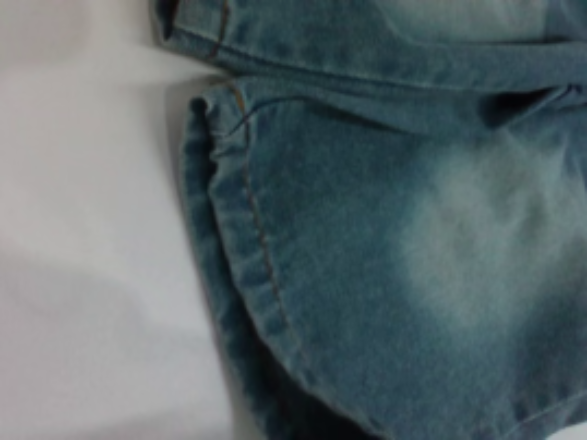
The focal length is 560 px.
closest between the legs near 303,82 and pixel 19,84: Pixel 19,84.
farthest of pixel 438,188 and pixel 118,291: Pixel 438,188.
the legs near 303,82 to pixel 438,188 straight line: 9.1 centimetres.
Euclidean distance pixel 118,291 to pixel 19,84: 6.4 centimetres.
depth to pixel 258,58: 19.4 centimetres.
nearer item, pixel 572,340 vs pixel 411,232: Pixel 411,232.
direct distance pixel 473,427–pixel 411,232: 9.7 centimetres.
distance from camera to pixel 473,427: 26.1 centimetres.
